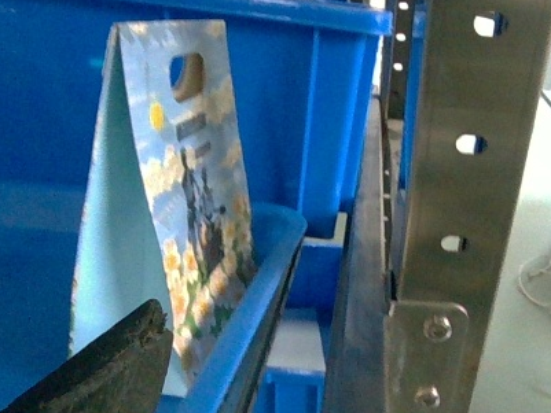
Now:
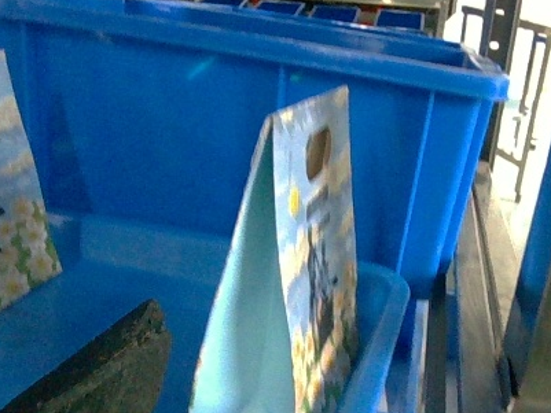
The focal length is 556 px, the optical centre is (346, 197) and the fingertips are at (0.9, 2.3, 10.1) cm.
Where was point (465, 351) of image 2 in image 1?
[355, 271]
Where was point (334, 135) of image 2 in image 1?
[209, 64]
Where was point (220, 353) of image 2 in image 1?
[96, 272]
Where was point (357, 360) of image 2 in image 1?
[249, 283]
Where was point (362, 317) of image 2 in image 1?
[259, 253]
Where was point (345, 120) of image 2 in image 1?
[223, 52]
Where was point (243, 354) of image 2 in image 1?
[123, 275]
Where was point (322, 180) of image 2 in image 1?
[196, 107]
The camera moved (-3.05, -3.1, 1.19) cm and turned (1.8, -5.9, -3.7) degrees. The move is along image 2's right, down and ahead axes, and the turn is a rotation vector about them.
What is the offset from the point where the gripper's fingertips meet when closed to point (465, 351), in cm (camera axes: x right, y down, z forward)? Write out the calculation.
Match in image 1: (355, 271)
Lens distortion: small
With the camera's turn undone = (355, 271) rotated by (-1.8, 5.9, 3.7) degrees = (407, 292)
Parallax in y = 292 - 351 = -59 px
Pixels from centre = 292 - 197 = 95 px
Depth = (focal length × move down - pixels from centre × move ahead) / parallax = (556 × (-3.1) - 95 × 1.19) / (-59) = (-1723.6 - 113.05) / (-59) = -1836.65 / (-59) = 31.1 cm
Right of the camera = (x - centre x) × depth / focal length = (465 - 346) × 31.1 / 556 = 6.7 cm
Down from the camera = (y - centre y) × depth / focal length = (351 - 197) × 31.1 / 556 = 8.6 cm
From the fingertips = (right, down, depth) - fingertips = (6.7, 8.6, 31.1) - (0.9, 2.3, 10.1) = (5.8, 6.3, 21.0) cm
Between the fingers? no
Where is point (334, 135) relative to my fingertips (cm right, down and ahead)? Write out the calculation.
Match in image 1: (209, 64)
Lens distortion: small
With the camera's turn undone = (209, 64) rotated by (-1.8, 5.9, 3.7) degrees = (277, 78)
Parallax in x = 277 - 334 = -57 px
Pixels from centre = 277 - 346 = -69 px
Depth = (focal length × move right - pixels from centre × move ahead) / parallax = (556 × (-3.05) - (-69) × 1.19) / (-57) = (-1695.8 - (-82.11)) / (-57) = -1613.69 / (-57) = 28.3 cm
Right of the camera = (x - centre x) × depth / focal length = (334 - 346) × 28.3 / 556 = -0.6 cm
Down from the camera = (y - centre y) × depth / focal length = (135 - 197) × 28.3 / 556 = -3.2 cm
From the fingertips = (right, down, depth) - fingertips = (-0.6, -3.2, 28.3) - (0.9, 2.3, 10.1) = (-1.5, -5.5, 18.2) cm
Between the fingers? no
